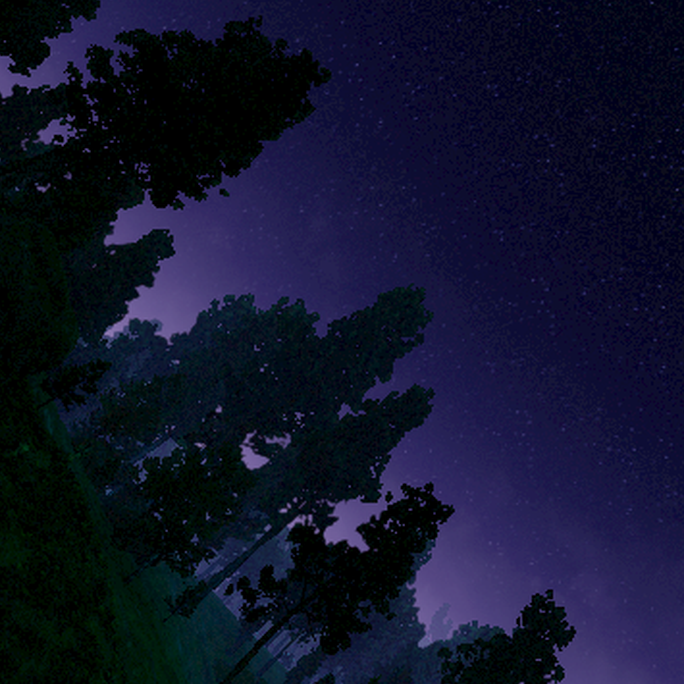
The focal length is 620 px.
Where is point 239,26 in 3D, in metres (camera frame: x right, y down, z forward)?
(-9.10, -29.57, 62.28)

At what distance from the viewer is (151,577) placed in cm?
8090

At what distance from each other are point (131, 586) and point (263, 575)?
17.9m

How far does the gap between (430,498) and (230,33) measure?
1849 inches

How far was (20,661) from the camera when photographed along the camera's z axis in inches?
550

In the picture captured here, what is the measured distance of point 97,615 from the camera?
17483 mm

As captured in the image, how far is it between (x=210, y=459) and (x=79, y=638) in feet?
158

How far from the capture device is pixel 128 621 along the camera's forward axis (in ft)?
149

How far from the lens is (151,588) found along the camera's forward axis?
76491mm

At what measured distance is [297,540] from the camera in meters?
44.2

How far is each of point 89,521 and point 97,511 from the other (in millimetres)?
47540

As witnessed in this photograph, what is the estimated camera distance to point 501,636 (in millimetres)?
70018

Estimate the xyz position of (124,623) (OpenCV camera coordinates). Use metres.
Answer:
(-14.69, 19.50, 43.76)

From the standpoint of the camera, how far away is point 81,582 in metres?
16.8

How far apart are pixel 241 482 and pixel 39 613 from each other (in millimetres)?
63289

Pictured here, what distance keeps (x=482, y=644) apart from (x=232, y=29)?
2805 inches

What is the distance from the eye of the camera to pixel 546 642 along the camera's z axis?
6694 cm

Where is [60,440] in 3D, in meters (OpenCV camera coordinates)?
(-16.79, 6.16, 40.05)
